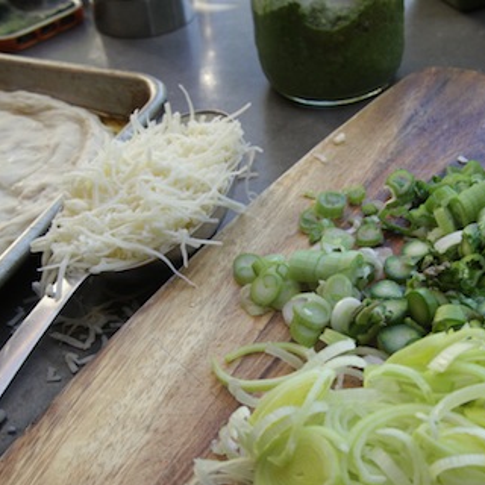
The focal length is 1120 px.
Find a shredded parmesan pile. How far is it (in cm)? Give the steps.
Position in the image: (146, 197)
Edge pixels: (41, 267), (243, 135)
Span in the image = sqrt((243 - 41)^2 + (267 - 135)^2) = 241 px
Real span: about 10.0 cm
Distance from the camera = focal length * real span / span in the image = 1120 * 10.0 / 241 = 46.5 cm
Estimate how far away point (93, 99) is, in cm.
58.1
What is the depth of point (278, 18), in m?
0.56
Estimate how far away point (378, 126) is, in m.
0.53
